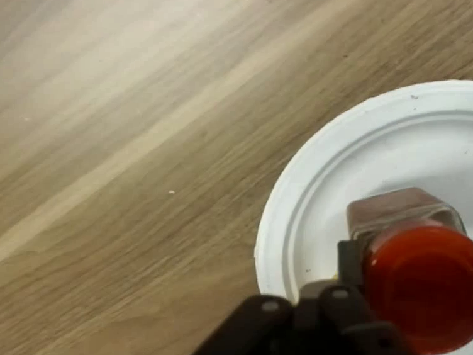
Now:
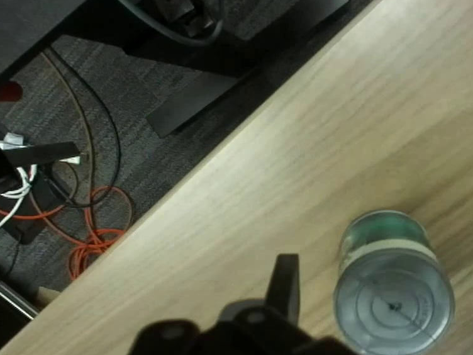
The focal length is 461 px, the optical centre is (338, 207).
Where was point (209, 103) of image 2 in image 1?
out of view
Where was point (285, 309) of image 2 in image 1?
on the gripper
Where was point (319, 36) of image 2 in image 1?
out of view
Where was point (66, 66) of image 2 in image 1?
out of view
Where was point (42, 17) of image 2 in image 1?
out of view
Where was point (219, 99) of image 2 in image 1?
out of view
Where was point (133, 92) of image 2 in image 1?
out of view
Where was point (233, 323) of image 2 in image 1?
on the gripper
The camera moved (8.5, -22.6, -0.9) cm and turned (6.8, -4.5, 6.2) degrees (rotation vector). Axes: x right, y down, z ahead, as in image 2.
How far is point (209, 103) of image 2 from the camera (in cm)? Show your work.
Match in image 1: out of view, so can't triangulate
Depth by eye ≈ 120.4 cm
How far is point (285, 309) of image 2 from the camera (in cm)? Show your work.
Match in image 1: it moves with the camera, so can't triangulate
Depth by eye ≈ 12.5 cm
